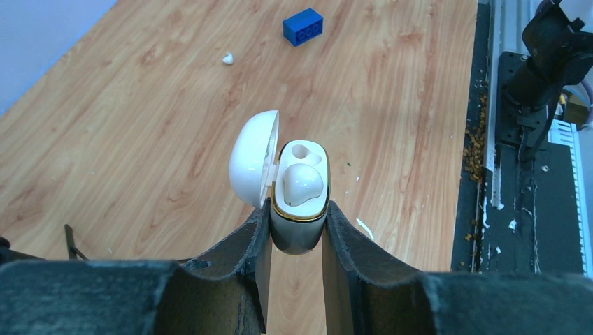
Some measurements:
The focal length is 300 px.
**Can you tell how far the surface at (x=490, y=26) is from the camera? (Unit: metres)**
0.590 meters

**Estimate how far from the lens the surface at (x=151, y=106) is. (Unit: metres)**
0.488 meters

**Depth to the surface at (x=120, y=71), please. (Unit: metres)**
0.524 meters

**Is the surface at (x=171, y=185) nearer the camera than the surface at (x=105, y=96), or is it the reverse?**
the surface at (x=171, y=185)

